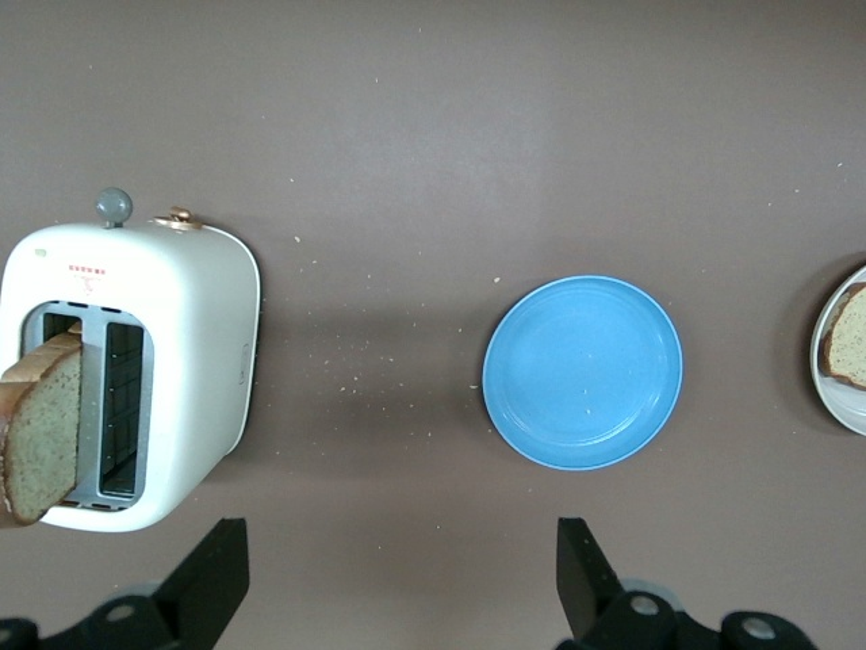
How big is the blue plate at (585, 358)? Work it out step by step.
Physical size ≈ 19.9 cm
Edges: (483, 373), (681, 373)
Size in the image = 681 - 483 = 198 px
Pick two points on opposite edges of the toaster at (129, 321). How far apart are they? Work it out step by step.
Physical size ≈ 23.6 cm
Edges: (129, 201), (129, 530)
Size in the image = 530 - 201 = 329 px
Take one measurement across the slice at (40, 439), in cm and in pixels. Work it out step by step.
Physical size ≈ 11.1 cm
Edges: (40, 347), (40, 517)
Size in the image = 517 - 347 = 170 px
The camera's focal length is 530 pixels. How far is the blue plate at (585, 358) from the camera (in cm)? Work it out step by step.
Depth = focal length · physical size / size in the image = 530 · 19.9 / 198 = 53.3 cm
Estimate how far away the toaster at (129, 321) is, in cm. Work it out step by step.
Depth = focal length · physical size / size in the image = 530 · 23.6 / 329 = 38.0 cm
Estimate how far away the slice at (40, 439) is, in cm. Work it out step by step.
Depth = focal length · physical size / size in the image = 530 · 11.1 / 170 = 34.6 cm
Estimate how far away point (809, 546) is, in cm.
59.0
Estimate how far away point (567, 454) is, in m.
0.544
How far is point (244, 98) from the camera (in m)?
0.479
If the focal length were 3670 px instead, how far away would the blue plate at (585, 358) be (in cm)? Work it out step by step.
Depth = focal length · physical size / size in the image = 3670 · 19.9 / 198 = 368.9 cm
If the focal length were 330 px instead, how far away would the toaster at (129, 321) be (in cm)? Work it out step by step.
Depth = focal length · physical size / size in the image = 330 · 23.6 / 329 = 23.7 cm
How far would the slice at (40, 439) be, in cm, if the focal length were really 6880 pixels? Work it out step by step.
Depth = focal length · physical size / size in the image = 6880 · 11.1 / 170 = 449.2 cm
